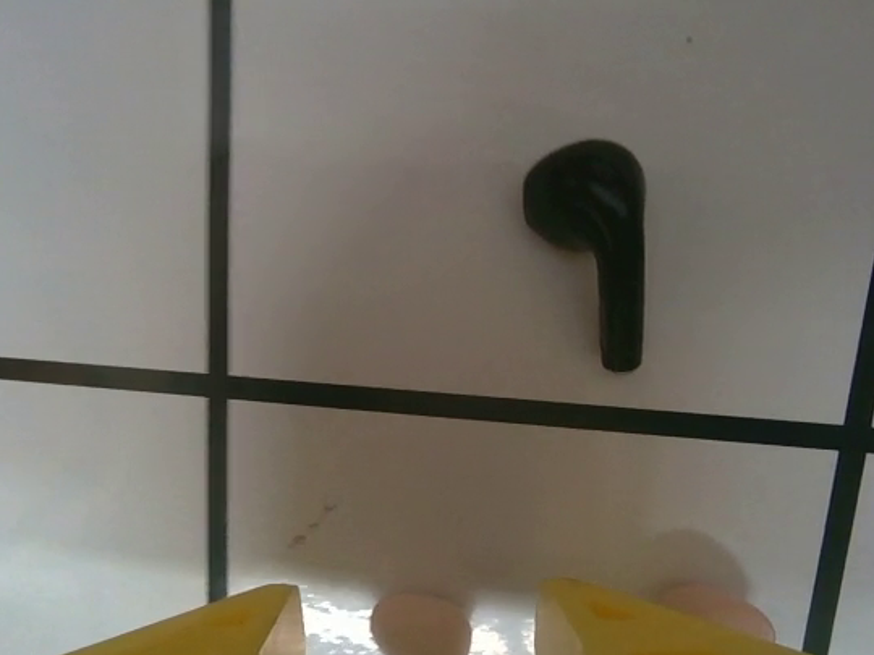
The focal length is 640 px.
* **the black earbud at (620, 259) vert. offset from the gripper axis, wrist cam (cm):** up by 4.9
* **the pale pink earbud at (423, 639) vert. offset from the gripper axis, wrist cam (cm):** down by 1.4
* **approach-axis distance from fingertips to the pale pink earbud at (423, 639) (cm):** 0.8
